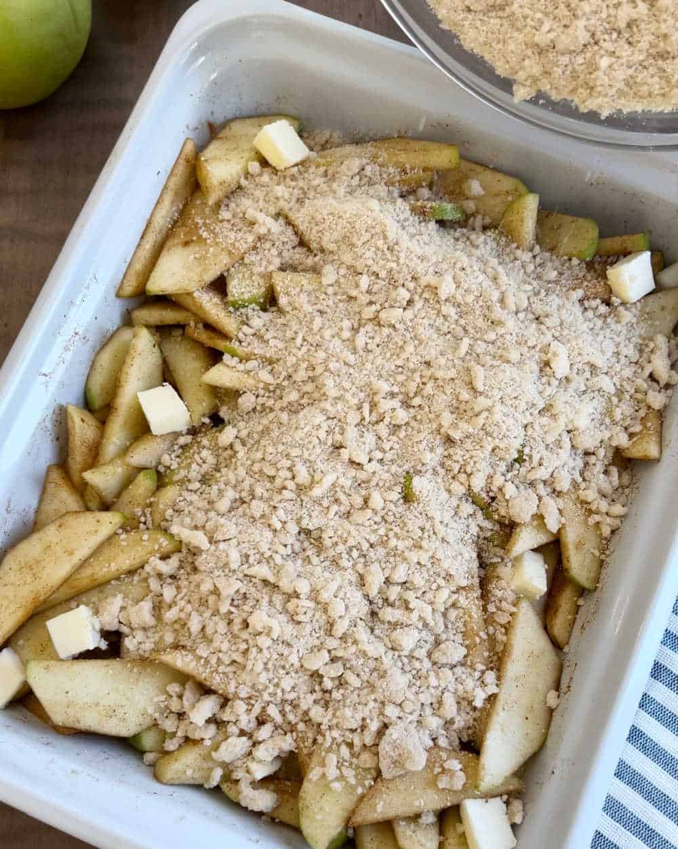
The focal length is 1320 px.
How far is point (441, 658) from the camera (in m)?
0.437
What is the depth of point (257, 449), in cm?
46.2
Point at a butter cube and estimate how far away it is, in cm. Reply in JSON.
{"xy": [281, 145], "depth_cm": 48.2}
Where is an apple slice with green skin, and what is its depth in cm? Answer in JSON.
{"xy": [520, 698], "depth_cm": 44.1}
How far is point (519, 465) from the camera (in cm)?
45.4
